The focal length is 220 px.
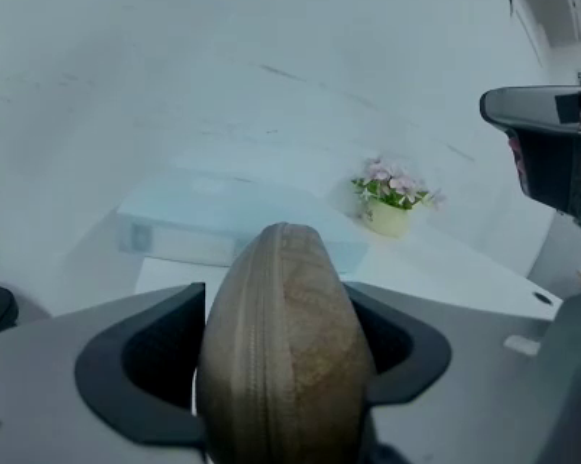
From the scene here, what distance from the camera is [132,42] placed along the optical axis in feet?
0.784

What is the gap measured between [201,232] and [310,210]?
0.204 meters

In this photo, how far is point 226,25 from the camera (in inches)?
11.36

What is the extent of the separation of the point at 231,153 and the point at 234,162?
2.0 centimetres

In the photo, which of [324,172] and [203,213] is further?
[324,172]

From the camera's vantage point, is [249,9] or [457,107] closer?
[249,9]

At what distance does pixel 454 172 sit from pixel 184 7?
1031mm

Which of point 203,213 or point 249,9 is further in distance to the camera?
point 249,9

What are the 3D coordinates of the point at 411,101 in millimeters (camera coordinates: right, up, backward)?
(372, 365, -538)

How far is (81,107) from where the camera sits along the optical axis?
25.8cm

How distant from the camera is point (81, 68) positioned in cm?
22.1

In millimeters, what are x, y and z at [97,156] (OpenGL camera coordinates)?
(-382, 133, -316)

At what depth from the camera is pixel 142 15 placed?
21.8 cm

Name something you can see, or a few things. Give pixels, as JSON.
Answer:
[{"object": "pouch", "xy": [282, 382]}]

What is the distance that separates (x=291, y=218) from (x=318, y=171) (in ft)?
0.840

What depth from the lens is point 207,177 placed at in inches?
15.52

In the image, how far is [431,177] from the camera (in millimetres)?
713

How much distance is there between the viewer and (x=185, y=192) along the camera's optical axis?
28.8cm
